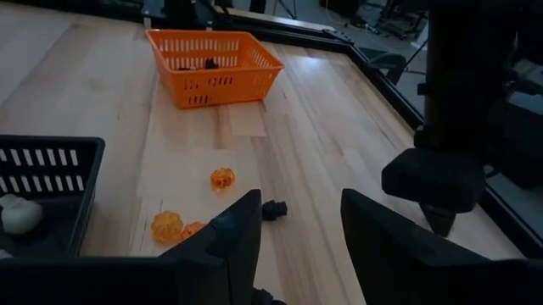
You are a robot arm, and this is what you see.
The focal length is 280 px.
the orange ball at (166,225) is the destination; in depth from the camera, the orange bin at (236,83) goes closer
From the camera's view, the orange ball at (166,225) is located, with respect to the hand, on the left.
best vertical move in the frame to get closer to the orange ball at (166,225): down
